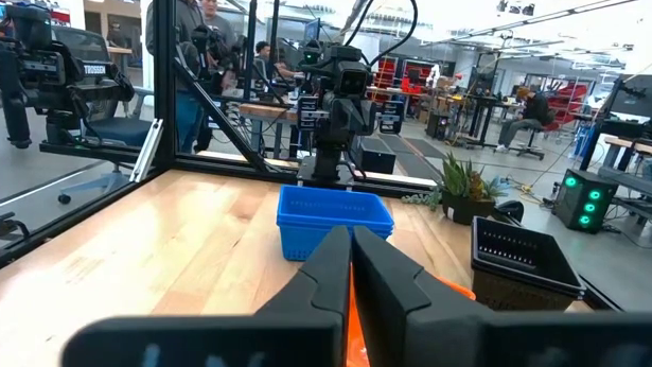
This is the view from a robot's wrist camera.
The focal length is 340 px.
| farther one between pixel (556,94) and pixel (232,294) | Pixel (556,94). |
| depth reading for pixel (395,31) | 417.0 centimetres. |
| pixel (338,162)/pixel (606,174) farther from lens | Pixel (606,174). |
| depth at pixel (559,294) | 38.6 centimetres. |
| estimated 3D distance, pixel (338,162) to pixel (556,94) | 472.4 centimetres. |
| sensor-to-pixel (436,229) distance | 62.6 centimetres. |
